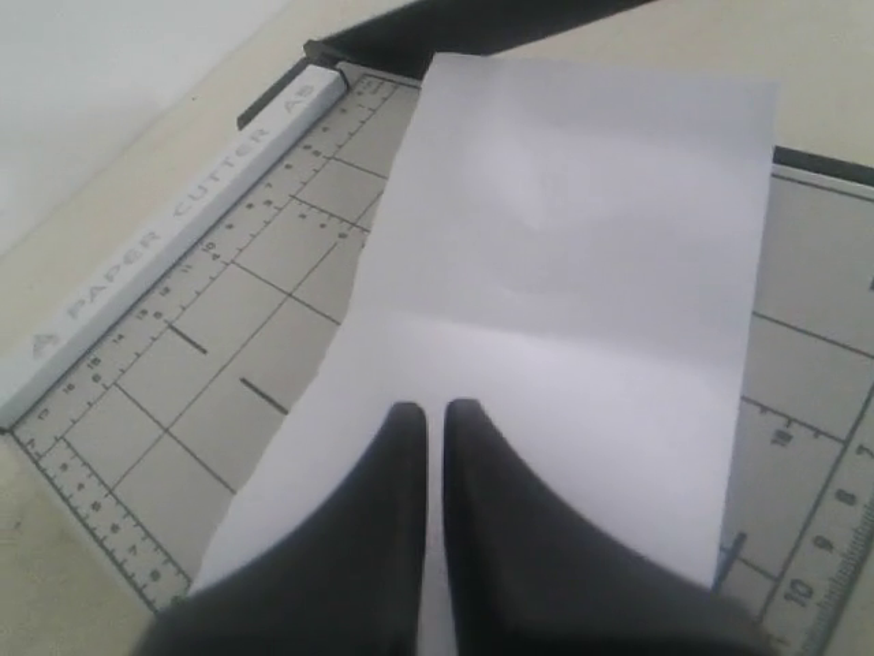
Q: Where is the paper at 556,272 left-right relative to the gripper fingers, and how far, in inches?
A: 1.3 inches to the right
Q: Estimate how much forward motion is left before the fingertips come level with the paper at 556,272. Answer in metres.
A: 0.056 metres
